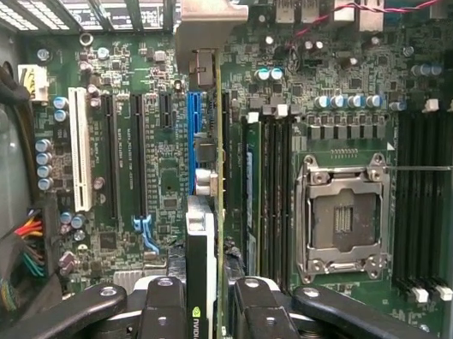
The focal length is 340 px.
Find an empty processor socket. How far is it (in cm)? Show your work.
Pixel: (341, 217)
Edge pixels: (342, 167), (342, 271)
Size in pixels = 271 - 167 = 104 px
Real size ≈ 8.3 cm
Distance = focal length * real size / size in pixels = 340 * 8.3 / 104 = 27.1 cm
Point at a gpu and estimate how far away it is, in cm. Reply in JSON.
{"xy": [201, 273], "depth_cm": 12.5}
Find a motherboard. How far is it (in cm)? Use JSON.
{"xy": [161, 184], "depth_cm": 25.1}
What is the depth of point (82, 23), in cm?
21.6
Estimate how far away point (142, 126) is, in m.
0.24
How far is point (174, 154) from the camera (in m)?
0.25
